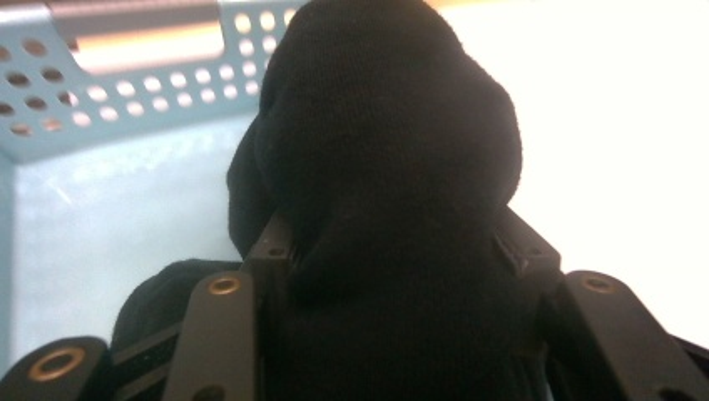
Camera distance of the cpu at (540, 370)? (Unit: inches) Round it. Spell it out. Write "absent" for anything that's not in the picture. absent
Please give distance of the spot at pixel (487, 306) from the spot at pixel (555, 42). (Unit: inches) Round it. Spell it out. seventeen inches
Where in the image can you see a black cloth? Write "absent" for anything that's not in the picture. (393, 126)
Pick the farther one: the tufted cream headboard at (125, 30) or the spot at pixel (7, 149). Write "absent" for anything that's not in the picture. absent
